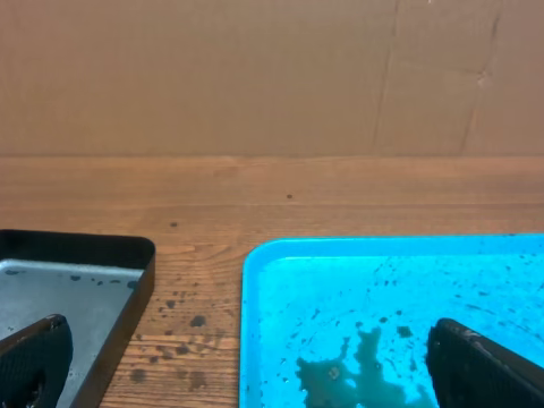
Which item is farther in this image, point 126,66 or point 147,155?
point 147,155

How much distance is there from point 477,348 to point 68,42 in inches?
24.29

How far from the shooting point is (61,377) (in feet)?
0.288

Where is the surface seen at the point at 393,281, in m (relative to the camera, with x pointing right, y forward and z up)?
(0.113, 0.349, -0.072)

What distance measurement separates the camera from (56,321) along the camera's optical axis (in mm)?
86

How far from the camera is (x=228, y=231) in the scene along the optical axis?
0.421 m

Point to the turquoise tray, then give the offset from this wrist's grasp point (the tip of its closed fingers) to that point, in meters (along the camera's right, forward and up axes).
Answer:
(521, 282), offset (0.237, 0.257, -0.039)

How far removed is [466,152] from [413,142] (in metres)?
0.090

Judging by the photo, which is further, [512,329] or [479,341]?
[512,329]

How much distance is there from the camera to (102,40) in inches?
20.40

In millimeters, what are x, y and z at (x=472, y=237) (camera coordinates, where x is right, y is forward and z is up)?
(206, 391, -35)

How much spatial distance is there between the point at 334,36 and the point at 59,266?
457 millimetres

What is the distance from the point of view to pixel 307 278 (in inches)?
13.82

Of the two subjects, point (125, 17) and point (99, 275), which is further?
point (125, 17)

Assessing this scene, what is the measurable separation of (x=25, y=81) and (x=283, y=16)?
1.329 ft

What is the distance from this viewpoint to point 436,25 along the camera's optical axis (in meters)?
0.521

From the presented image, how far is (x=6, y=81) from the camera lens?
54.3 cm

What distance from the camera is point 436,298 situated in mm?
331
